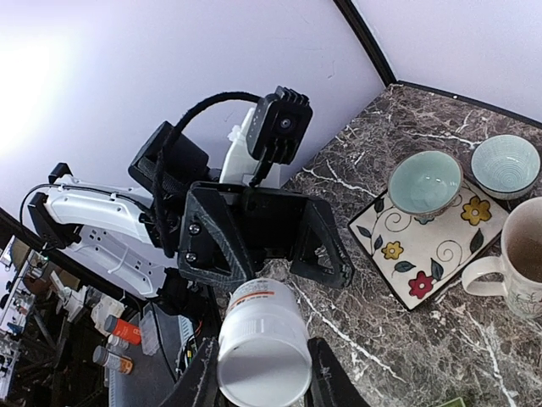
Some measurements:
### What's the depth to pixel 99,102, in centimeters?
Looks like 55.0 cm.

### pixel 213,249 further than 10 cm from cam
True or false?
true

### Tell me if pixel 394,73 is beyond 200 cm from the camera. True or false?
false

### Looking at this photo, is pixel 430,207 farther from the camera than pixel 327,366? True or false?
true

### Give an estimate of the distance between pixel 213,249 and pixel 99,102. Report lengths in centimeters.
Around 54.4 cm, point to point.

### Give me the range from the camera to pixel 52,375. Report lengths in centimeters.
About 221.7 cm from the camera.

